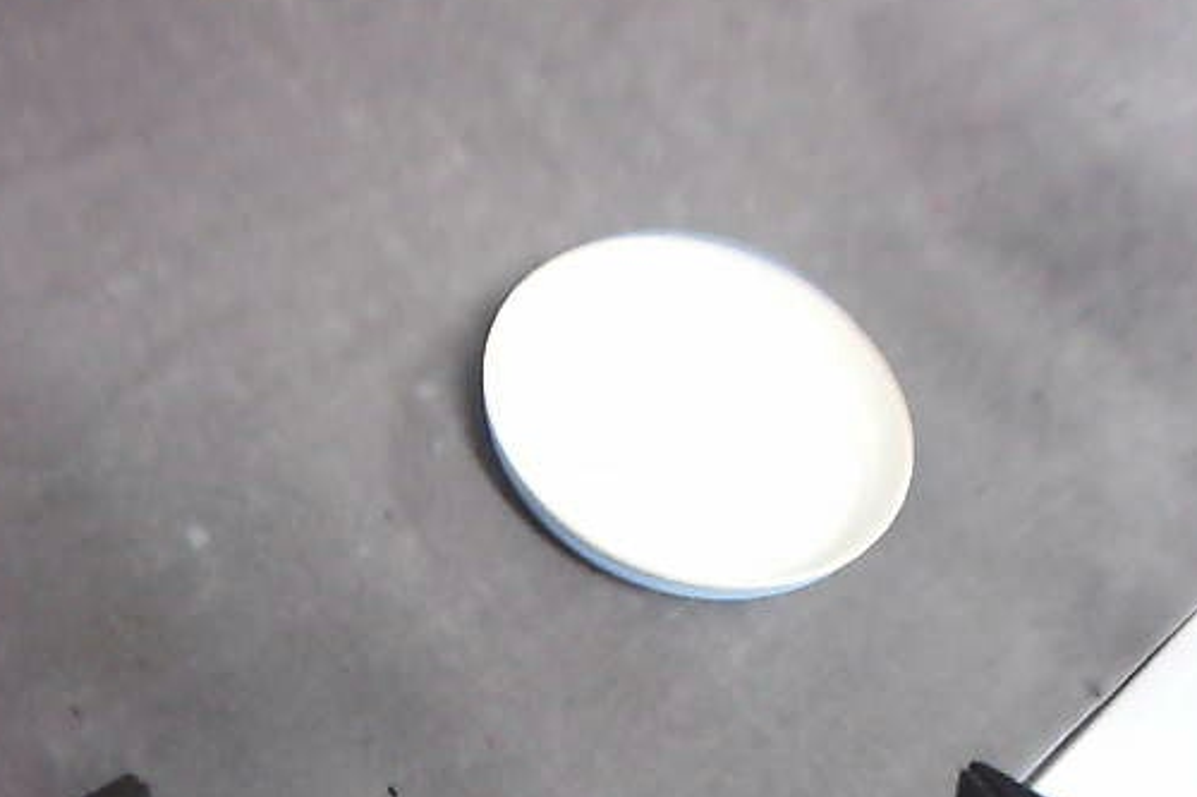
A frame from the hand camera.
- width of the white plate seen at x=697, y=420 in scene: 8.1 inches
